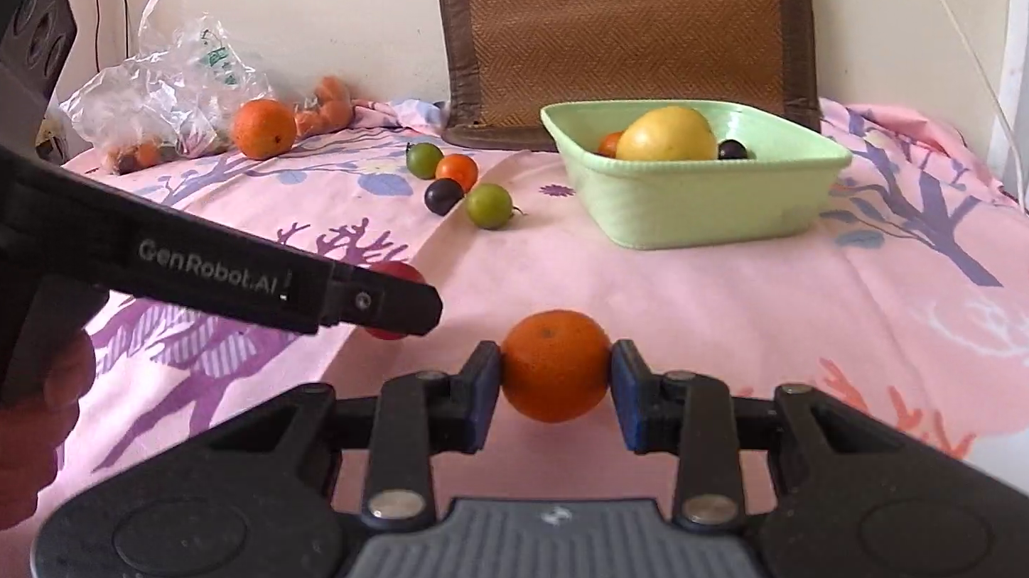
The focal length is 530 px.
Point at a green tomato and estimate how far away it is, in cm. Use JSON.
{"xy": [487, 203], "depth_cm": 30.3}
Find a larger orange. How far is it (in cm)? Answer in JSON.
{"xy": [555, 356], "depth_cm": 13.3}
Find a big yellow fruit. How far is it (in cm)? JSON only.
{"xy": [673, 132], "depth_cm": 30.3}
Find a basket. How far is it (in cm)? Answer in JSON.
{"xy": [681, 203], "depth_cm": 26.4}
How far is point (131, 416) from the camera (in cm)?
16.0
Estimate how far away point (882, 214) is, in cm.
32.0
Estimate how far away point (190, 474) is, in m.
0.053
